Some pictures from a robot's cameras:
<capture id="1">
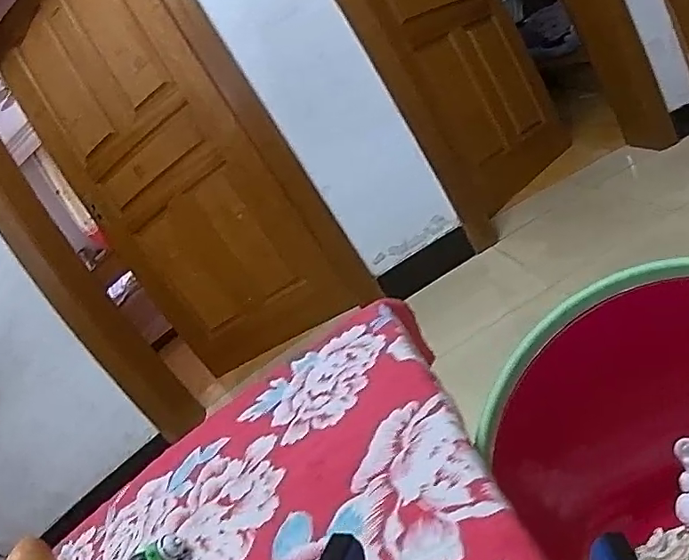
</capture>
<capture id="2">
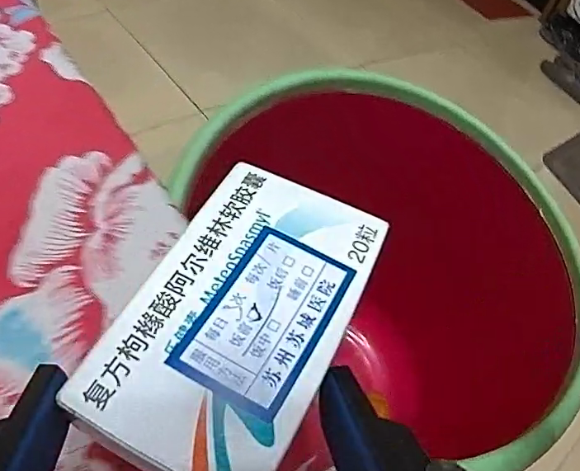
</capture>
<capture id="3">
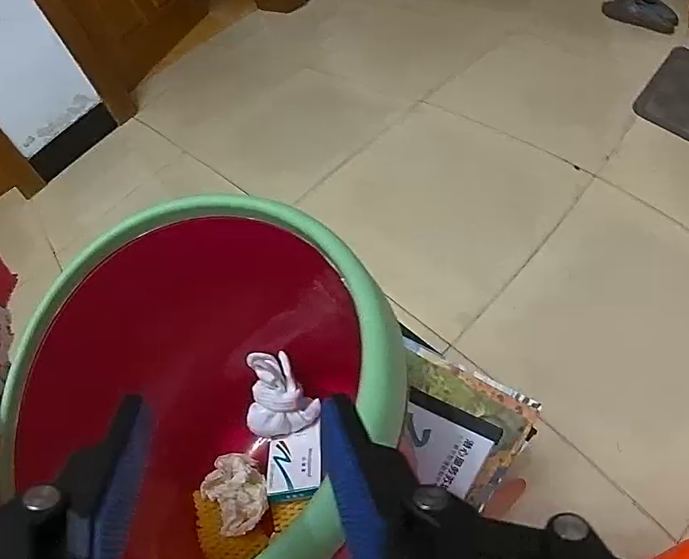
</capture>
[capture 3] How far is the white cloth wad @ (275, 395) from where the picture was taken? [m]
0.40 metres.
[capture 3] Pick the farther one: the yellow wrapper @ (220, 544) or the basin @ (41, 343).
The yellow wrapper.
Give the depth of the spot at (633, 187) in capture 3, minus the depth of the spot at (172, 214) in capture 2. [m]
0.67 metres.
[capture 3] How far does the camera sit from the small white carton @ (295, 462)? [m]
0.40 metres.
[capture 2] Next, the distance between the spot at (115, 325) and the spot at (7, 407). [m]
0.06 metres.
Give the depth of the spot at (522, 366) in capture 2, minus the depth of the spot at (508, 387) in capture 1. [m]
-0.06 metres.
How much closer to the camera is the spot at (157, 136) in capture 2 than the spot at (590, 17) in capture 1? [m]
0.86 metres.
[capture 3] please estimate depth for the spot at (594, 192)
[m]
0.89 metres.
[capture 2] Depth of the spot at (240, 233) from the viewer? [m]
0.13 metres.
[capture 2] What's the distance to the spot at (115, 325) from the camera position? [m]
0.11 metres.
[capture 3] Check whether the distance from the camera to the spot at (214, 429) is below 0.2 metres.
No.
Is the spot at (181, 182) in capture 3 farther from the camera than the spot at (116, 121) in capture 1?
No.
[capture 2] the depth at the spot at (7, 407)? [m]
0.14 metres.
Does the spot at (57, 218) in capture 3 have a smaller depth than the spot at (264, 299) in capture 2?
No.
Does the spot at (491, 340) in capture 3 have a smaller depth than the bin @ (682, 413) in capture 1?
No.
